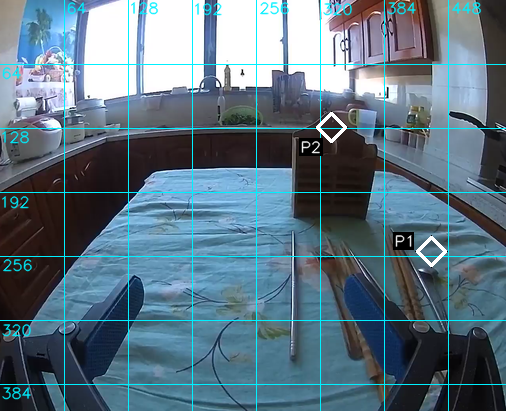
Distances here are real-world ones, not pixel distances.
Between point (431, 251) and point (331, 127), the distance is 0.31 m.
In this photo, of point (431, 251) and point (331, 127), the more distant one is point (331, 127).
